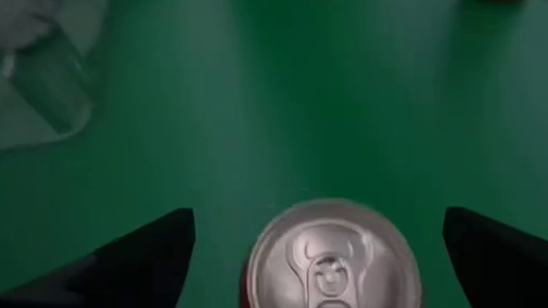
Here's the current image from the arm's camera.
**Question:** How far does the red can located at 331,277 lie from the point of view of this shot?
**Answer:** 10.4 centimeters

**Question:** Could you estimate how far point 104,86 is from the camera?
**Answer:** 32.9 centimeters

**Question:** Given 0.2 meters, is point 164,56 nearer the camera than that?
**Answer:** no

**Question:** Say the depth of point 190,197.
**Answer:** 26.3 centimeters

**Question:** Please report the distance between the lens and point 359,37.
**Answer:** 33.9 centimeters

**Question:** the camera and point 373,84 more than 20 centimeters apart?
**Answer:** yes

